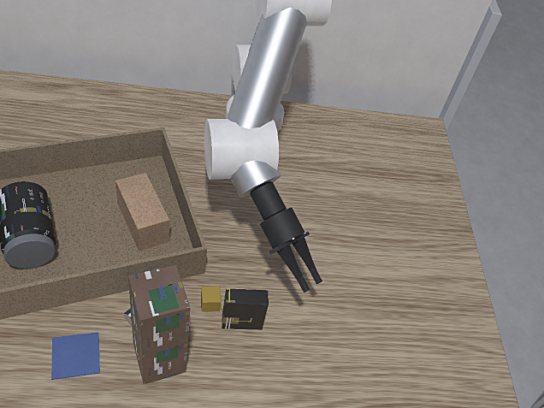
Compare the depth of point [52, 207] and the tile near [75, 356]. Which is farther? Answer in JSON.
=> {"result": "point [52, 207]"}
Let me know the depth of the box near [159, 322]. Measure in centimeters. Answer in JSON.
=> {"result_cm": 82.4}
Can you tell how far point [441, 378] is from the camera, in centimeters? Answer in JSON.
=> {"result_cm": 102.6}
